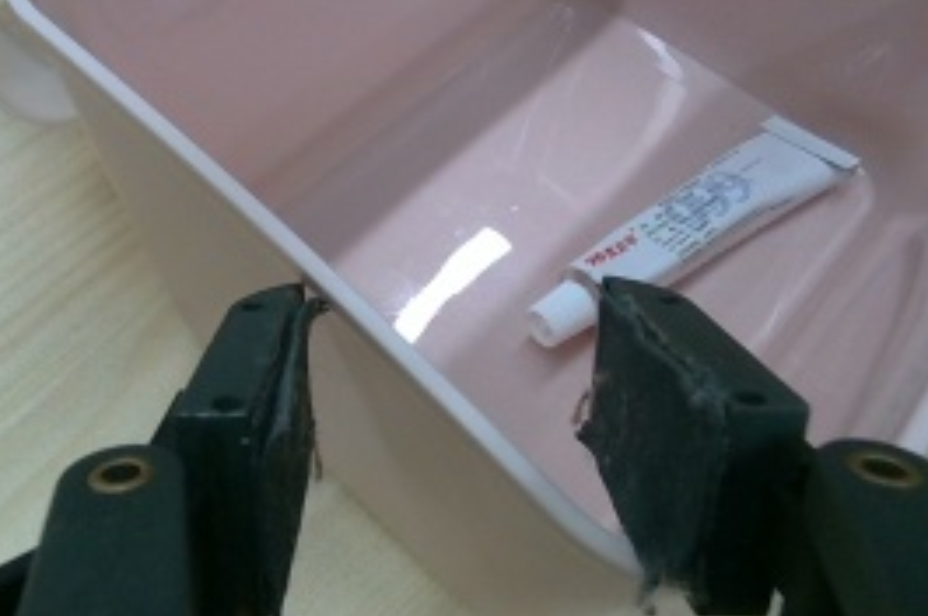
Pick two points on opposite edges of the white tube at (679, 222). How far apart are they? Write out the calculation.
True size ≈ 2.2 cm
Opposite edges: (665, 198), (703, 261)
Apparent size = √((703 − 665)² + (261 − 198)²) = 74 px
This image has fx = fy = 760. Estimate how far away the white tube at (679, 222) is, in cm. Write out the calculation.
Distance from the camera = focal length × true size / apparent size = 760 × 2.2 / 74 = 22.6 cm
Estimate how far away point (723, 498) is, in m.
0.070
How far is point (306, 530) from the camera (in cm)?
20.4
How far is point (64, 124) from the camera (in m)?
0.267
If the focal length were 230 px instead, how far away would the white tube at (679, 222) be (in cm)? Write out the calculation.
Distance from the camera = focal length × true size / apparent size = 230 × 2.2 / 74 = 6.8 cm
